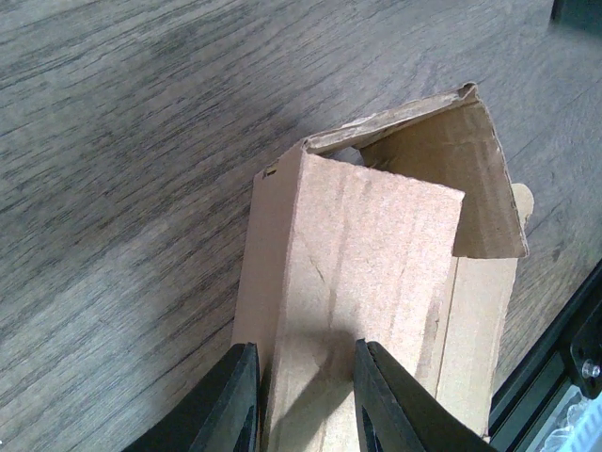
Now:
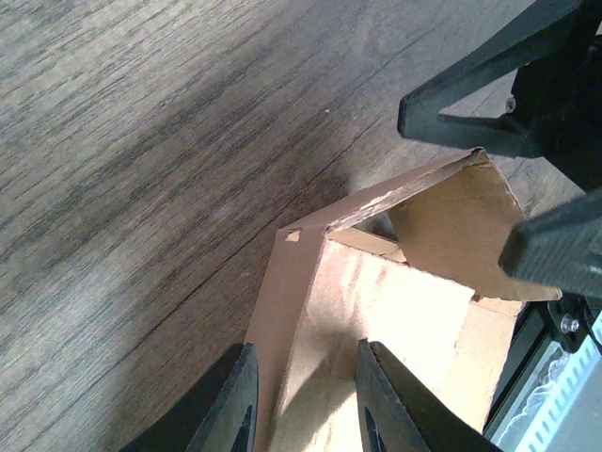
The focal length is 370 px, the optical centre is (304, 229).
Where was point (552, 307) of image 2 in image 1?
[575, 350]
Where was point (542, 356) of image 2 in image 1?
[561, 399]
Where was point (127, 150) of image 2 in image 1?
[212, 168]
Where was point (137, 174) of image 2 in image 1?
[218, 191]
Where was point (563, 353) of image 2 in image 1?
[583, 398]
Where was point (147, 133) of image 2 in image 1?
[230, 155]
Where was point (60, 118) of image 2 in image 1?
[162, 136]
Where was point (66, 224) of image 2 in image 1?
[154, 230]
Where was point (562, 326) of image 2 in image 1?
[584, 371]
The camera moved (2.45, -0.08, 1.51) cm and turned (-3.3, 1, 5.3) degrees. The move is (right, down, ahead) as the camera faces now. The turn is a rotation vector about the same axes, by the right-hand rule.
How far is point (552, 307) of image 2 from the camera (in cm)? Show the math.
Same point in image 1: (575, 350)
Lens distortion: small
Without the rotation = (575, 350) rotated by (3.3, -1, -5.3) degrees = (570, 301)
Shift in x = 570 - 552 = 18 px
Pixels from centre = 570 - 304 = 266 px
Depth = (focal length × move right - pixels from centre × move ahead) / shift = (370 × 2.45 - 266 × 1.51) / 18 = (906.5 - 401.66) / 18 = 504.84 / 18 = 28.0 cm
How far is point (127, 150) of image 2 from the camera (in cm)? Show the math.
Same point in image 1: (212, 168)
Lens distortion: small
Without the rotation = (212, 168) rotated by (3.3, -1, -5.3) degrees = (198, 155)
Shift in x = 198 - 127 = 71 px
Pixels from centre = 198 - 304 = -106 px
Depth = (focal length × move right - pixels from centre × move ahead) / shift = (370 × 2.45 - (-106) × 1.51) / 71 = (906.5 - (-160.06)) / 71 = 1066.56 / 71 = 15.0 cm
